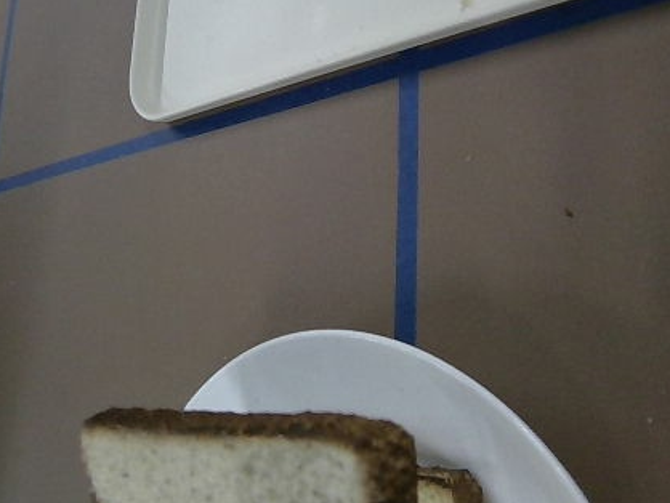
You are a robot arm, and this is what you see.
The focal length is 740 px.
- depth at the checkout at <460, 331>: can't see any checkout
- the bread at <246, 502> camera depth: 6.2 in
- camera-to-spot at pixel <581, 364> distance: 9.9 in
